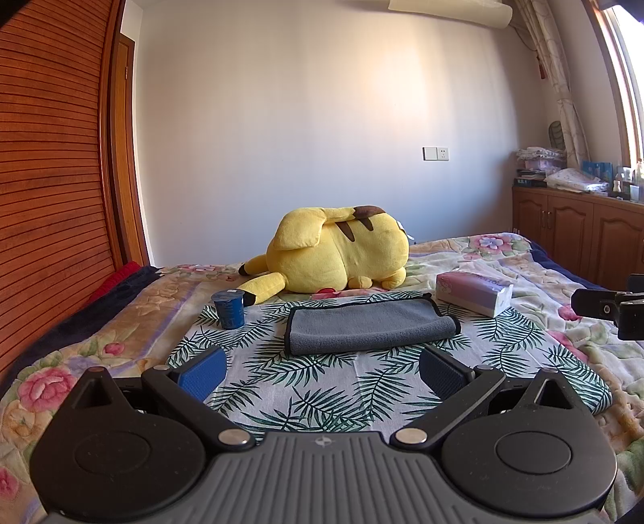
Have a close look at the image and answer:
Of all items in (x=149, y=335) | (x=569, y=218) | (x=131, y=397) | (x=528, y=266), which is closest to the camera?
(x=131, y=397)

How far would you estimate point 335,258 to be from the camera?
2.538 feet

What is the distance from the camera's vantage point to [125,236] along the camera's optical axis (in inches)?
32.94

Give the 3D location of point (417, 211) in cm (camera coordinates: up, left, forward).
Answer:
(42.3, -57.8, 179.3)

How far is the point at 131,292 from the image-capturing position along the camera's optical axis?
28.89 inches

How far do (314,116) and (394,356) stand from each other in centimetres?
159.8

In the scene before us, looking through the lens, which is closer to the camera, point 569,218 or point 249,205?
point 569,218

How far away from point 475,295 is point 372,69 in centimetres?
163.8

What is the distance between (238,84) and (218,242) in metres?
1.029

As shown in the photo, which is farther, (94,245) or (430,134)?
(430,134)

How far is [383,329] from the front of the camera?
51.2 centimetres

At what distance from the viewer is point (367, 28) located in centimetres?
140.3

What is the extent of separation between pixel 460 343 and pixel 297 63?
5.909 ft

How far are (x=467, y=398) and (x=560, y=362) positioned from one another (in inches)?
17.63

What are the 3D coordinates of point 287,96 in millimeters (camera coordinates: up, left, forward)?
(1099, 224, 1557)

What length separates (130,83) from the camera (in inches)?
54.06

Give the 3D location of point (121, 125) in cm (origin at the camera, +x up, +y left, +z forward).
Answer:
(97.9, 129.3, 139.1)

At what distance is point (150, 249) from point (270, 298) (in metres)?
1.533

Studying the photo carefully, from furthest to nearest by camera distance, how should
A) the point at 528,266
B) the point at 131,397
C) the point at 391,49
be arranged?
1. the point at 391,49
2. the point at 528,266
3. the point at 131,397

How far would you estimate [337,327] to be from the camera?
0.541 metres

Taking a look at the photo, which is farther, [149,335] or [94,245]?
[94,245]

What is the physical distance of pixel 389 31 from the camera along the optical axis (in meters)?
1.409

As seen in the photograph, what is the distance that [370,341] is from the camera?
47.2 centimetres
